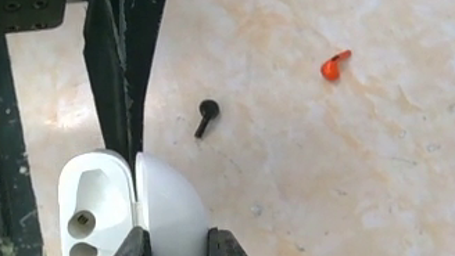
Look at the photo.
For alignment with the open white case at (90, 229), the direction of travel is left.
